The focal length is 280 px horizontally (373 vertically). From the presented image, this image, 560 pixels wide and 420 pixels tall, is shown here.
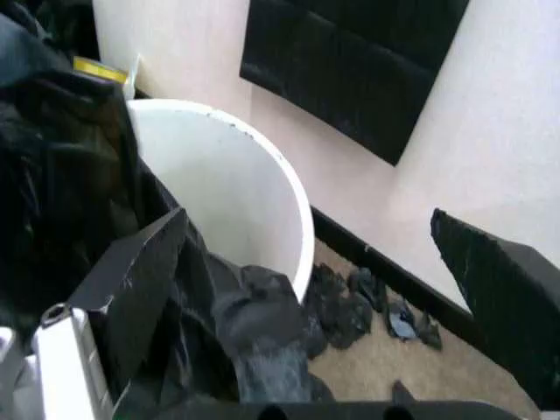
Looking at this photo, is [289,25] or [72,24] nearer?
[289,25]

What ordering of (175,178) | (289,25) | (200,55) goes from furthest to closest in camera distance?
(200,55)
(289,25)
(175,178)

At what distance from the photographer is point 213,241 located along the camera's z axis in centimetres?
41.6

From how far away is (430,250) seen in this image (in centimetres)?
56.2

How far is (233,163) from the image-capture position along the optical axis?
0.374 m

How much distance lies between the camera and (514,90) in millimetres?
392

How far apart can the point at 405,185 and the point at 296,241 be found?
0.315 m

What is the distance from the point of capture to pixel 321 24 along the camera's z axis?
45.0 centimetres

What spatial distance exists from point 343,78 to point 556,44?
0.881 ft

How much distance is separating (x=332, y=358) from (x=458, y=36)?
0.447m

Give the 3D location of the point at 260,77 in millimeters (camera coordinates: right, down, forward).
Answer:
(-31, -189, 532)

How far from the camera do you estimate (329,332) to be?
1.817 feet

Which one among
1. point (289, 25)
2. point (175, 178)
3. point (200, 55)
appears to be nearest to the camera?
point (175, 178)

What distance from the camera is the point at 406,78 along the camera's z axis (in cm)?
42.4

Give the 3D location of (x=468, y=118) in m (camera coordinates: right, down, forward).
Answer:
(0.295, -0.107, 0.432)

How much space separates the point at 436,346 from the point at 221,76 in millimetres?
633

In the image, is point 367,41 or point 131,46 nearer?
point 367,41

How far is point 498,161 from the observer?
1.426 ft

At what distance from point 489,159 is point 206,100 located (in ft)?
1.833

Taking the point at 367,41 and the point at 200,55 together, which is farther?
the point at 200,55

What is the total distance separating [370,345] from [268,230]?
1.118ft

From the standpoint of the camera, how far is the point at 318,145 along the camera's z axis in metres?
0.582

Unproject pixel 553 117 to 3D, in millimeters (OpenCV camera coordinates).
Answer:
(379, -96, 384)
